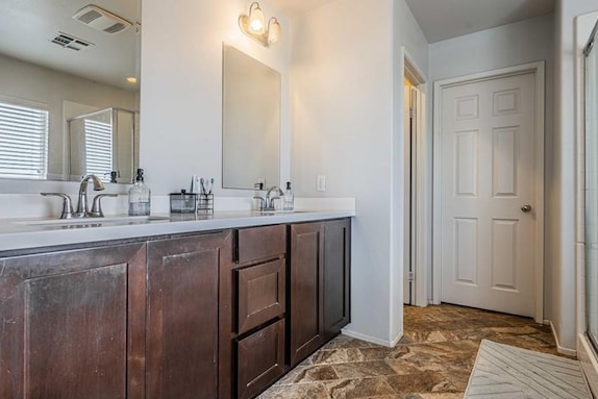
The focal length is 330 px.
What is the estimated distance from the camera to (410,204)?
309cm

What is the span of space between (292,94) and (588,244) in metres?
2.18

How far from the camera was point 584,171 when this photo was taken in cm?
202

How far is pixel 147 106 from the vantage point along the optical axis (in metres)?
1.60

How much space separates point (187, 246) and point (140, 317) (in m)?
0.26

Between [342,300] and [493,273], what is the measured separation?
156 centimetres

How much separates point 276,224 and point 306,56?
1.60 metres

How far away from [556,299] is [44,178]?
2991 mm

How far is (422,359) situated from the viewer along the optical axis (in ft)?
6.58

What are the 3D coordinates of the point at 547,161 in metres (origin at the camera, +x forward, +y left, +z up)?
(2.65, -1.96, 0.30)

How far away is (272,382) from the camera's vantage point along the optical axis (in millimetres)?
1568

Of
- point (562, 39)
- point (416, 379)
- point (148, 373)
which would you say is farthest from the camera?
point (562, 39)

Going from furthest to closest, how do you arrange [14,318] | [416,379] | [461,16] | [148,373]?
[461,16], [416,379], [148,373], [14,318]

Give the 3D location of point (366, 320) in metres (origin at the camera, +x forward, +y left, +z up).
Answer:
(2.28, -0.46, -0.83)

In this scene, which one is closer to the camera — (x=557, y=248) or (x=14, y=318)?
(x=14, y=318)

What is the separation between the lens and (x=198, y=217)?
141 centimetres

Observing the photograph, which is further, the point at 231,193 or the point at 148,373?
the point at 231,193

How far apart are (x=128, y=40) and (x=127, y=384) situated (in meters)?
1.47

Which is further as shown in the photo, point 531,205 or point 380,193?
point 531,205

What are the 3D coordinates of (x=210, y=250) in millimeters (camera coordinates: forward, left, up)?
(1213, 329, -190)

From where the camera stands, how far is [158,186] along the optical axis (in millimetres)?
1658

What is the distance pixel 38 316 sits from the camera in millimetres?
753

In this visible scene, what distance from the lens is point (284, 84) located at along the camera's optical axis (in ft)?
8.55
